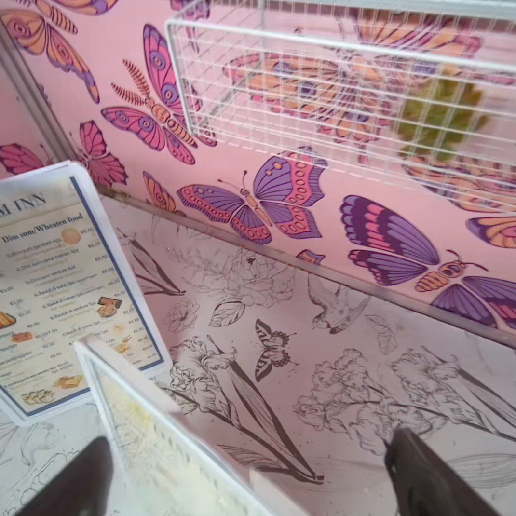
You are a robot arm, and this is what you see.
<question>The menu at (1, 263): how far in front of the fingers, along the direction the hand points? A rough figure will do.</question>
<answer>26 cm</answer>
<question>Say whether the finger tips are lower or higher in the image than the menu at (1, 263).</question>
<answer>lower</answer>
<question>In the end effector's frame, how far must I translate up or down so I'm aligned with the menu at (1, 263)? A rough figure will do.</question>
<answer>7 cm down</answer>
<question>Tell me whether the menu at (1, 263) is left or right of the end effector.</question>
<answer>left</answer>
